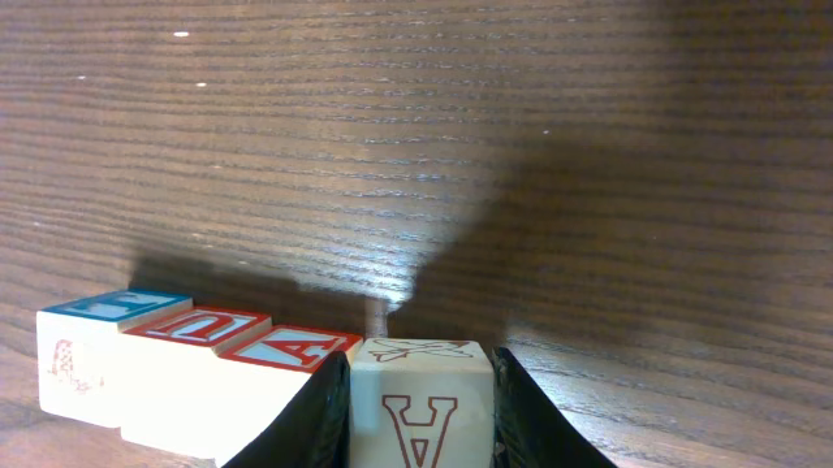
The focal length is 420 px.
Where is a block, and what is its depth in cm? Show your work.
Position in the image: (421, 378)
Endpoints: (350, 403), (493, 403)
Size in pixels = 493 - 350 = 143 px
Physical size ≈ 2.7 cm
Distance = focal length × physical size / size in pixels = 420 × 2.7 / 143 = 7.9 cm
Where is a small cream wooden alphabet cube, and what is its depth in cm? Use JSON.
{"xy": [172, 349], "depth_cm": 10.8}
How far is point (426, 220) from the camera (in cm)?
11.9
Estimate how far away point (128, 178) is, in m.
0.14
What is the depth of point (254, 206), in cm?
13.2
